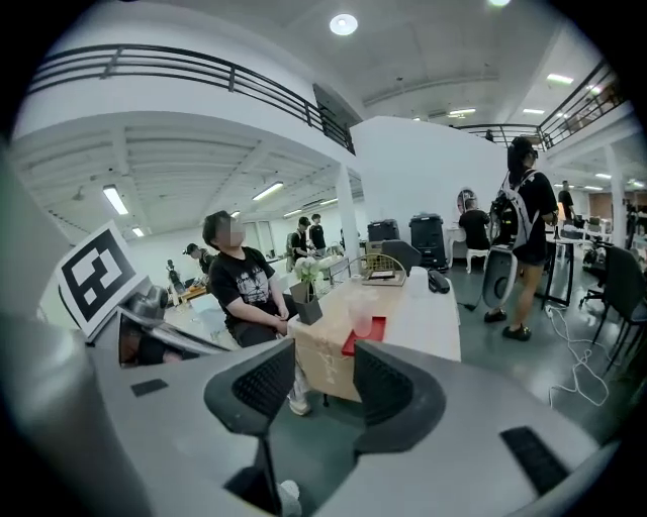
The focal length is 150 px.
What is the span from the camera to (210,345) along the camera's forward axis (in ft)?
0.359

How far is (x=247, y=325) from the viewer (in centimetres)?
76.6

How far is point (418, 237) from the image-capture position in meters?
2.468

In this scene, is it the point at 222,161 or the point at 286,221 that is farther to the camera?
the point at 286,221

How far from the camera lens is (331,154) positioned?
8.053 feet

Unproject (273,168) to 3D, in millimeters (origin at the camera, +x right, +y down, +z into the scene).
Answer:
(-1016, -1929, 2714)

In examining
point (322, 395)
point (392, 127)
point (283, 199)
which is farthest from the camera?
point (283, 199)

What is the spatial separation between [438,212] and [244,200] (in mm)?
4895

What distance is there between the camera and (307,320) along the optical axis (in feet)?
1.904

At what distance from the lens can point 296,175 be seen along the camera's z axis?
130.61 inches

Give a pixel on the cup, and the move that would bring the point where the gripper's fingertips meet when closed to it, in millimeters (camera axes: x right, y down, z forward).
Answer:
[363, 321], offset (128, 126, 335)

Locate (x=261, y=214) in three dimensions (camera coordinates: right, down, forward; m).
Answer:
(-2.230, -1.743, 5.097)

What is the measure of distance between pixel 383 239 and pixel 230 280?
264.2 centimetres

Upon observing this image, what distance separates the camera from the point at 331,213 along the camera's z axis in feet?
16.545

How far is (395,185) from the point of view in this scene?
9.511ft

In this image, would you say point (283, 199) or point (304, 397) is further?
point (283, 199)

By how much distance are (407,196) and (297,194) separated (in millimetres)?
3232

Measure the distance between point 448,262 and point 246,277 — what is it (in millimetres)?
3340
